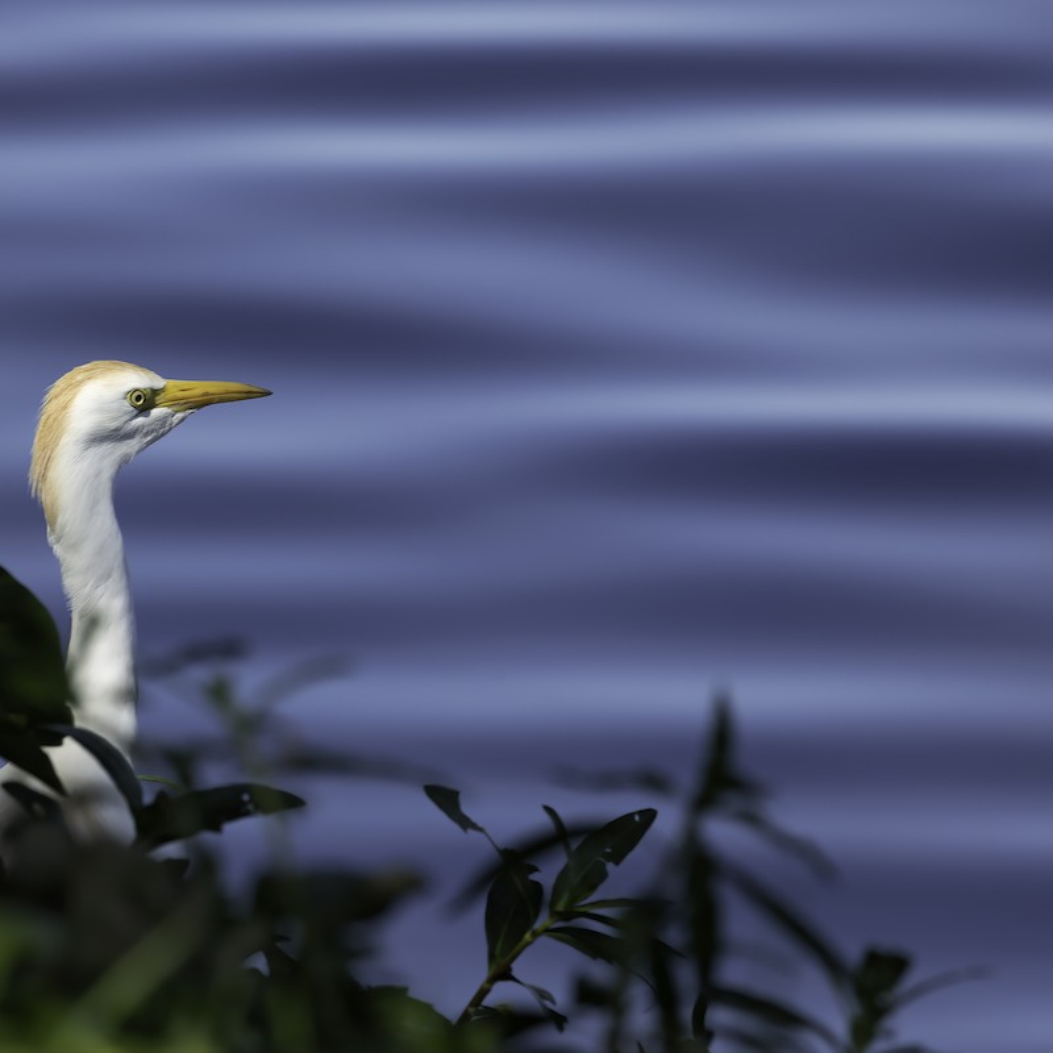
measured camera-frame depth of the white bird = 1.78 m
